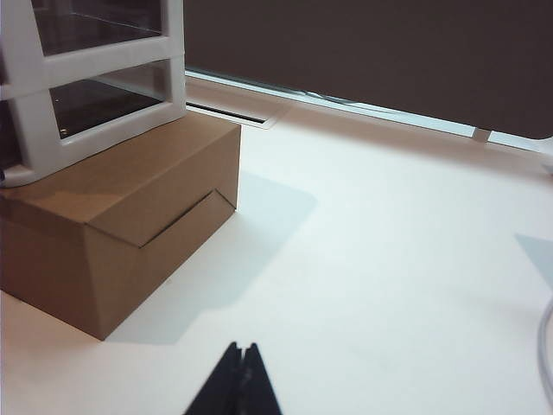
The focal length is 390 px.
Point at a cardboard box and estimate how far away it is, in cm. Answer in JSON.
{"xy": [95, 233], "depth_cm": 21.1}
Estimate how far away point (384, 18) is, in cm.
56.2
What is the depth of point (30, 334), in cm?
24.7
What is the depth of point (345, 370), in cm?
25.1
